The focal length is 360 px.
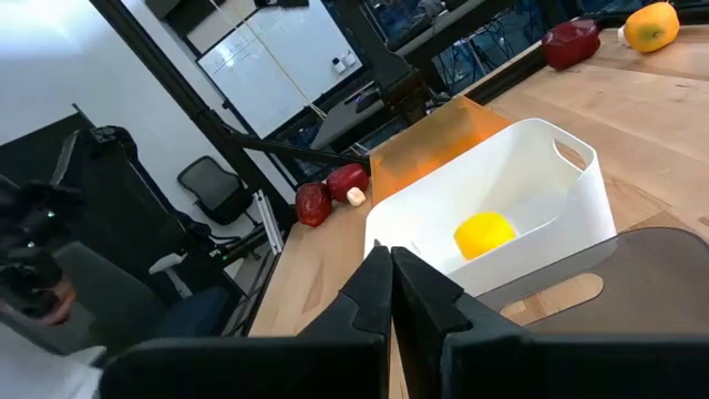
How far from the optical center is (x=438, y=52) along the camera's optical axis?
978 millimetres

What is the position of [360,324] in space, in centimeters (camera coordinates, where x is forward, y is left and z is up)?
(6.2, 0.0, -2.1)

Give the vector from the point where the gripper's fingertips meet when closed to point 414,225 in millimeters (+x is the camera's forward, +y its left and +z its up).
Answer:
(294, -47, -9)

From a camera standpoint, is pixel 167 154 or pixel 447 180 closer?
pixel 447 180

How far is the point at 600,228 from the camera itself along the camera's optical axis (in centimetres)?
25.9

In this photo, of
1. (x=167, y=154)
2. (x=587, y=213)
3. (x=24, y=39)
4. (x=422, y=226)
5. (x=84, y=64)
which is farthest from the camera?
(x=167, y=154)

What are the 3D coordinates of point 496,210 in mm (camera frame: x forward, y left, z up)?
(393, -145, -10)

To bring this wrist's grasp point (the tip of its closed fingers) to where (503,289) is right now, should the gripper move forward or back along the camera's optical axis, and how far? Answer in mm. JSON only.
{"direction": "forward", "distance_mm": 175}

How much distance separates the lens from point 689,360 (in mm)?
36

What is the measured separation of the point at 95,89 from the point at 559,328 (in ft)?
11.719

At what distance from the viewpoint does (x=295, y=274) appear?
23.46 inches

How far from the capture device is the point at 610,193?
1.060 feet

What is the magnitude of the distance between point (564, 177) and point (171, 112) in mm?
3724

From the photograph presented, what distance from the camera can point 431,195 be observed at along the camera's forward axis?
38.8 centimetres

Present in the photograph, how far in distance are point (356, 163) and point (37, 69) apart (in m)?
3.029

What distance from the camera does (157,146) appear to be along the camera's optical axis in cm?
324.7

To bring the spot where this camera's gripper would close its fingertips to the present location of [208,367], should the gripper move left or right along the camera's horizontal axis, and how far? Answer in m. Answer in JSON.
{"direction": "left", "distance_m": 0.026}

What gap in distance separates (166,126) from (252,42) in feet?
3.648

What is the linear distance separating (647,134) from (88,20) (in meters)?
3.894

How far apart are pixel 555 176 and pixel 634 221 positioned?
81 mm

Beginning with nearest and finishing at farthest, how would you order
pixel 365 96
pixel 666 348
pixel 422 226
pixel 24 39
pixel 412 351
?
pixel 666 348, pixel 412 351, pixel 422 226, pixel 365 96, pixel 24 39

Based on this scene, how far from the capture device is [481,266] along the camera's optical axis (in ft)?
0.895

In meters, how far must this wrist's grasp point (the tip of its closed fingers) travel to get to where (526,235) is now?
0.185

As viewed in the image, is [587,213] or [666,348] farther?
[587,213]

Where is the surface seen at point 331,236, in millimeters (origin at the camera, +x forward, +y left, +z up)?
(632, 55, -63)

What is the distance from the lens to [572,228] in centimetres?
25.6

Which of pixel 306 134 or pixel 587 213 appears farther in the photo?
pixel 306 134
